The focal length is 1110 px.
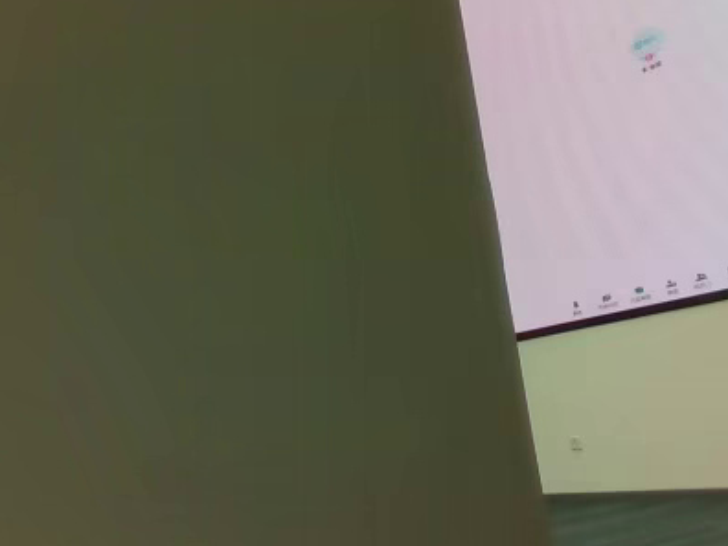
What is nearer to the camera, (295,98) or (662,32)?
(295,98)

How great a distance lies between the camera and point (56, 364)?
40.3 centimetres

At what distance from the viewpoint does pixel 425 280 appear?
512 mm

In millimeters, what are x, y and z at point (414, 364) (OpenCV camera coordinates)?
(22, 41, 500)

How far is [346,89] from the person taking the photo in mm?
501

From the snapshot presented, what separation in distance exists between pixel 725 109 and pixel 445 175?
5416mm

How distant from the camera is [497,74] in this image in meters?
6.303

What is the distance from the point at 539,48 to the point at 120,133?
19.443 ft

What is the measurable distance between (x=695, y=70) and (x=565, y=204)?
0.962 meters

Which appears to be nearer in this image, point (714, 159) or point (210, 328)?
point (210, 328)

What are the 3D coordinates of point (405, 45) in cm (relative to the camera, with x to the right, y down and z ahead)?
(2.0, -10.8, 52.6)

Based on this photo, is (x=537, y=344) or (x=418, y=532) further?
(x=537, y=344)

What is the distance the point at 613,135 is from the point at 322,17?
5.617m

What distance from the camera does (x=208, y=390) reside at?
43.9 cm

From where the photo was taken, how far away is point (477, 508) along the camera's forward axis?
0.508 metres

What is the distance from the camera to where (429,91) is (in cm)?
53.0

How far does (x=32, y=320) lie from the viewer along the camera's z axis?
1.313ft

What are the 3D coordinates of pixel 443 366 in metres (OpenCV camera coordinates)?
(0.036, 0.043, 0.510)

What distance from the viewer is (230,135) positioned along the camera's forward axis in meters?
0.462

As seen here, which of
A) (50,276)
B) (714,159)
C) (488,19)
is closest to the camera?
(50,276)

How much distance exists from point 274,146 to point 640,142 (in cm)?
560.1

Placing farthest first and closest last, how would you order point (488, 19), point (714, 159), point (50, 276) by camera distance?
point (488, 19)
point (714, 159)
point (50, 276)

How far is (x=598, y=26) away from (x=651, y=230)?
3.656 ft
